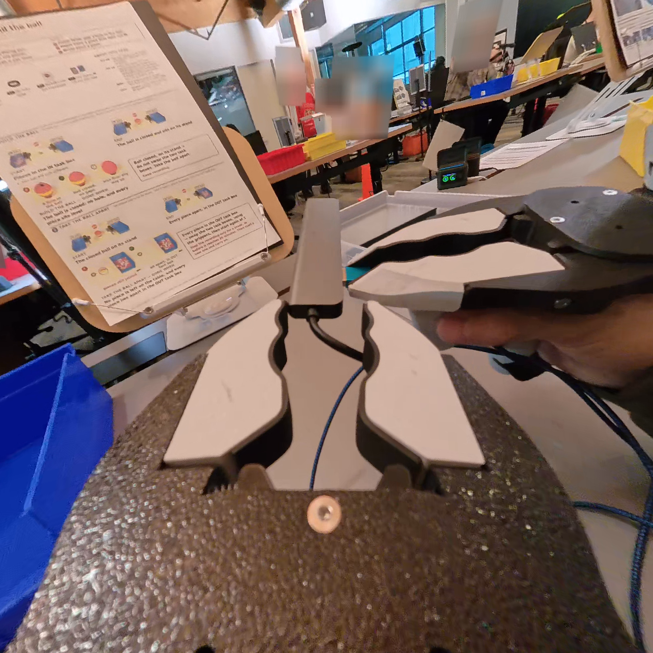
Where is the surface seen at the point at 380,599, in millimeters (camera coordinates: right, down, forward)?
(8, 40, 40)

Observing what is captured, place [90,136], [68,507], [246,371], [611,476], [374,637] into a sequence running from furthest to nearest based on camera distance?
[90,136], [68,507], [611,476], [246,371], [374,637]

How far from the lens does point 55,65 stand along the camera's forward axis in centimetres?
38.8

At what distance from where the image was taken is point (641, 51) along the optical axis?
69.1 cm

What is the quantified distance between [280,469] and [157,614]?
0.821 ft

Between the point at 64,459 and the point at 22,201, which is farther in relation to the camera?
the point at 22,201

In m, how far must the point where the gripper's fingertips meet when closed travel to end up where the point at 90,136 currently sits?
0.492

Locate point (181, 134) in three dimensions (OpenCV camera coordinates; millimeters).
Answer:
(-227, -302, 430)

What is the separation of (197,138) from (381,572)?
56.3 cm

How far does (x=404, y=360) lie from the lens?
0.294 feet

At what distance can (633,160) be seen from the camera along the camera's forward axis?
1.825 feet

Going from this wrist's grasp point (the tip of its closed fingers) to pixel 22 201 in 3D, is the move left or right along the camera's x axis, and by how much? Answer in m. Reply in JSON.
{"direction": "left", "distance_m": 0.398}

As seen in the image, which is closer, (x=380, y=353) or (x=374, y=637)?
(x=374, y=637)

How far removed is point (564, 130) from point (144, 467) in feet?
4.473

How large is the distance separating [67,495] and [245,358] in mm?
261

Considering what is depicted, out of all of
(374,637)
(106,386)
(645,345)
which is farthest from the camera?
(106,386)

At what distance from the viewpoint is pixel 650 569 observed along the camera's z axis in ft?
0.520

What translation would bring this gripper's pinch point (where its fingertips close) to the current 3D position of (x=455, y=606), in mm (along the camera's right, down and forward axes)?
(19, 51, -104)

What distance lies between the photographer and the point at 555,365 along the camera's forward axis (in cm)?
16.9

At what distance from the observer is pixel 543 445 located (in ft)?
0.734

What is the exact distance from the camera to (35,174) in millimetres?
366

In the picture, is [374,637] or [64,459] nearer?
[374,637]

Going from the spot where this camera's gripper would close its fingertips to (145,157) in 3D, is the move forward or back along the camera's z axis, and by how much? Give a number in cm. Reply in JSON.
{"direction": "forward", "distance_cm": 26.8}

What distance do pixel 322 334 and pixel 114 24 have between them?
25.16 inches

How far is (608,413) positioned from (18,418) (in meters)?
0.654

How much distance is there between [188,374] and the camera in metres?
0.084

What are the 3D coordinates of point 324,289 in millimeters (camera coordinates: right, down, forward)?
(-1, -19, 139)
